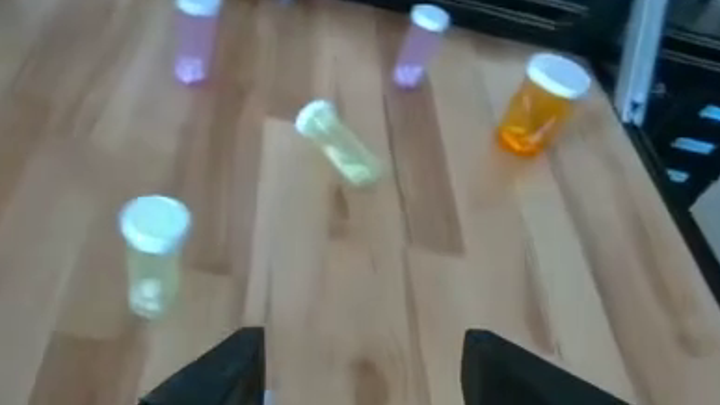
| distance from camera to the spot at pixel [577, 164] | 494mm |
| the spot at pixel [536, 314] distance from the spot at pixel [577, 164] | 177mm |
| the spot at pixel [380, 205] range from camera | 393mm |
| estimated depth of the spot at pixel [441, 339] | 329mm |
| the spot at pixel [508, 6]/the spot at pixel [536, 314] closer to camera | The spot at pixel [536, 314] |
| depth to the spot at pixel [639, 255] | 433mm |
